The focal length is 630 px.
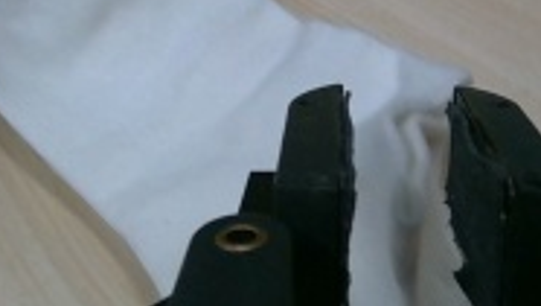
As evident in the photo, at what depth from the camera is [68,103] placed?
0.190 m

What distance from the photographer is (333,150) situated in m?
0.079

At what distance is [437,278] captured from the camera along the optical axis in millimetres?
136

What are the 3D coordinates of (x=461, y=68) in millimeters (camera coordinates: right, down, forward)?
(53, -24, 171)

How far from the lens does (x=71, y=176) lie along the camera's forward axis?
18.0 cm

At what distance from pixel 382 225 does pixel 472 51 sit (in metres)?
0.071

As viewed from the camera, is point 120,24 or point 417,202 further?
point 120,24

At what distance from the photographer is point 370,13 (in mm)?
193

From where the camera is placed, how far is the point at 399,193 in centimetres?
13.7

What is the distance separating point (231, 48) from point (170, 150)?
3.5cm

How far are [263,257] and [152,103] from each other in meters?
0.126

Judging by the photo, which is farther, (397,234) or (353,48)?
(353,48)

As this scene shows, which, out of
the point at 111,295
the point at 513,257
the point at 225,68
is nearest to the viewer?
the point at 513,257

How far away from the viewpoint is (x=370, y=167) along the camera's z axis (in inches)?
5.61

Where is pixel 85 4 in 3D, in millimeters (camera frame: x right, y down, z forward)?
(-56, -46, 197)

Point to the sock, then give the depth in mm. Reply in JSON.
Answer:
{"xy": [120, 68], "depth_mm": 191}

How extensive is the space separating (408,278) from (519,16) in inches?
3.69

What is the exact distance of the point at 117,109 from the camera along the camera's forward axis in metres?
0.187
